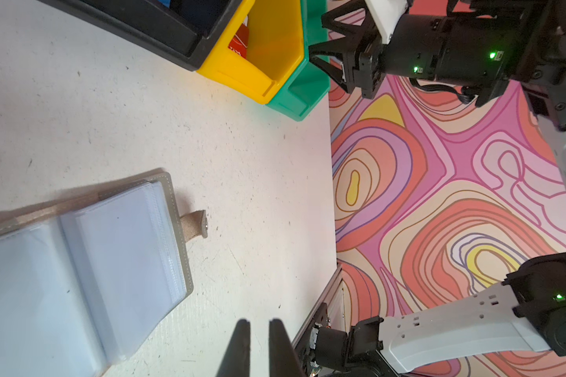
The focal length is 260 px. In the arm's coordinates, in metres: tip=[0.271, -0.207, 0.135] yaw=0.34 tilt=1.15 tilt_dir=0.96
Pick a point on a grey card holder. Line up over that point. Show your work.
Grey card holder: pixel (23, 280)
Where the gripper would land: (77, 293)
Offset right in the picture ≈ -0.024 m
Offset up in the picture ≈ 0.011 m
Picture right, in the arm's axes = (cos(yaw), sin(yaw)) = (cos(0.34), sin(0.34)) = (0.943, 0.333)
Picture up, in the arm's axes = (-sin(yaw), cos(yaw)) = (-0.333, 0.943)
Move = offset right * picture right + offset up * picture up = -0.024 * (0.943, 0.333) + 0.011 * (-0.333, 0.943) = (-0.026, 0.002) m
Target = tip + move = (0.271, -0.207) + (-0.026, 0.002) = (0.245, -0.205) m
Length of the move = sqrt((-0.026)^2 + 0.002^2) = 0.026 m
Lined up before moving (within 0.02 m)? 0.026 >= 0.02, so no
